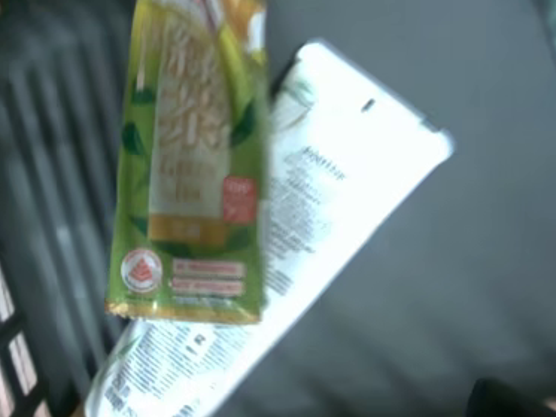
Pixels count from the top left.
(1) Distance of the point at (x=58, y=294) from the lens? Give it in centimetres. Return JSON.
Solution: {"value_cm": 22.4}
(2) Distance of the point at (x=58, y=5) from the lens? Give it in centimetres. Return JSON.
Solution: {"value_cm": 19.8}
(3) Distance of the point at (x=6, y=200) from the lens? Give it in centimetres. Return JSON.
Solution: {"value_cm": 20.9}
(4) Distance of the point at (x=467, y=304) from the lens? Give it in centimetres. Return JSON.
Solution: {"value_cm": 25.5}
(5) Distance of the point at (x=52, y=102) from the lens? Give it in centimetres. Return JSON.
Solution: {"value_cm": 21.2}
